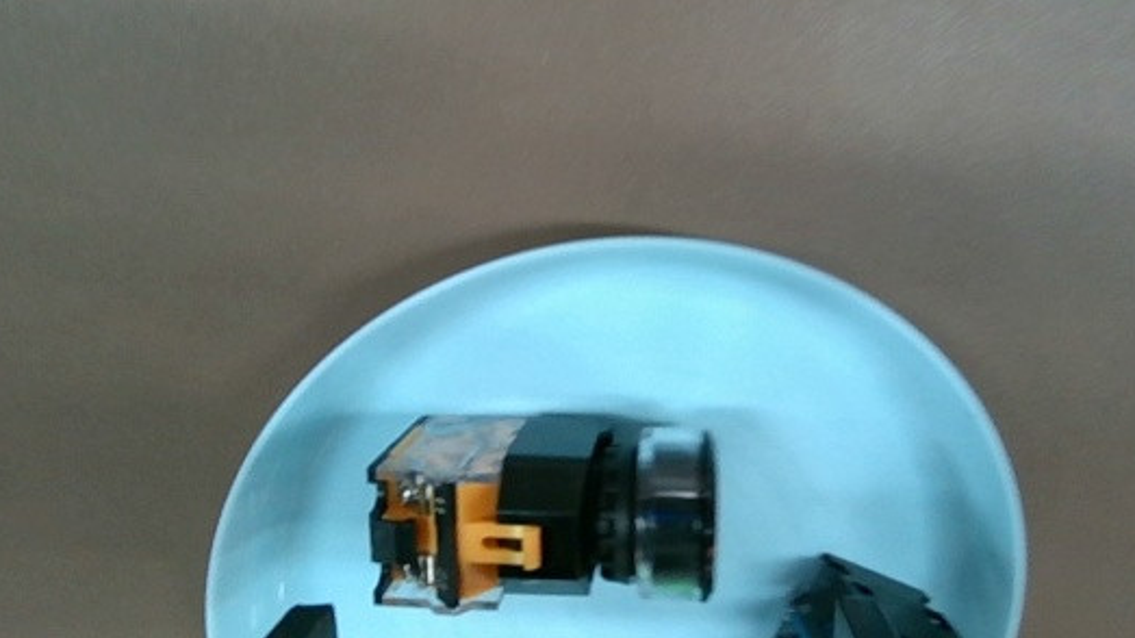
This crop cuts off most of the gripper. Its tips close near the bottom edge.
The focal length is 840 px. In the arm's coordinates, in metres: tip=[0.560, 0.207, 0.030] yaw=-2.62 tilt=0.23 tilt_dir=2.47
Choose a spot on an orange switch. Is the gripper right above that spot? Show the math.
Orange switch: at (539, 508)
Spot straight below the gripper: (591, 601)
Offset right in the image ≈ -0.009 m
Offset up in the image ≈ 0.024 m
Image right, in the arm's axes = (cos(yaw), sin(yaw)) = (cos(-2.62), sin(-2.62)) = (-0.867, -0.498)
Image up, in the arm's axes = (-sin(yaw), cos(yaw)) = (0.498, -0.867)
Move = offset right · image right + offset up · image up = -0.009 · (-0.867, -0.498) + 0.024 · (0.498, -0.867) = (0.020, -0.016) m
Goal = tip + move = (0.560, 0.207) + (0.020, -0.016) = (0.580, 0.191) m
Length of the move = √(0.020² + (-0.016)²) = 0.026 m
Lined up (within 0.02 m)? 0.026 ≥ 0.02, so no
